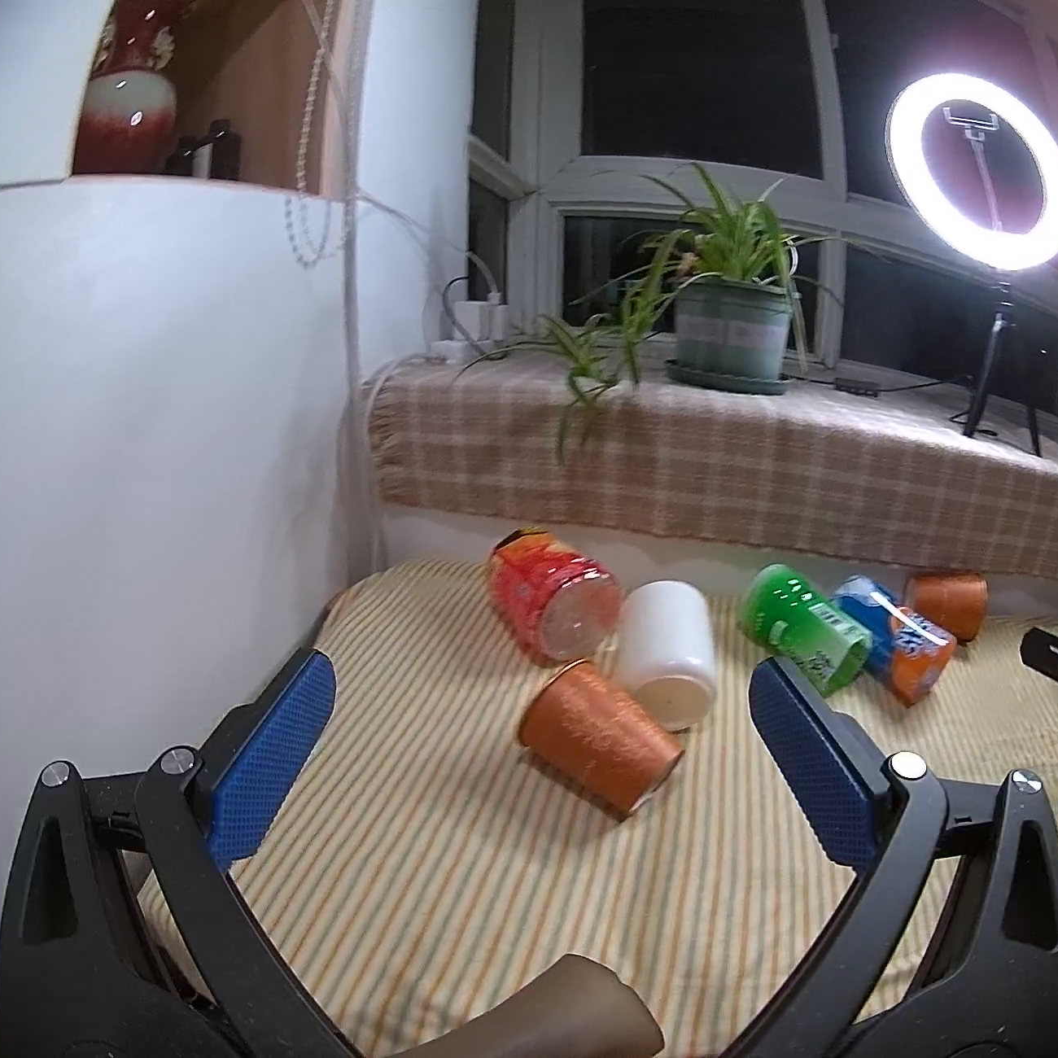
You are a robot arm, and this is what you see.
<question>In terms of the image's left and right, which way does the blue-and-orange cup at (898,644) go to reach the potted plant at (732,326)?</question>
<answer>left</answer>
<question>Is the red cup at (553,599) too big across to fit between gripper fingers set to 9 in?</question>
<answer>no</answer>
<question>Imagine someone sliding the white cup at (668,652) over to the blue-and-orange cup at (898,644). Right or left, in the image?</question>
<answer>right</answer>
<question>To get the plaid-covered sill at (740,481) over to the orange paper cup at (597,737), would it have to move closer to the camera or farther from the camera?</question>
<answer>closer</answer>
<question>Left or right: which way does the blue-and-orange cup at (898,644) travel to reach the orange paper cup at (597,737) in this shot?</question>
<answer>left</answer>
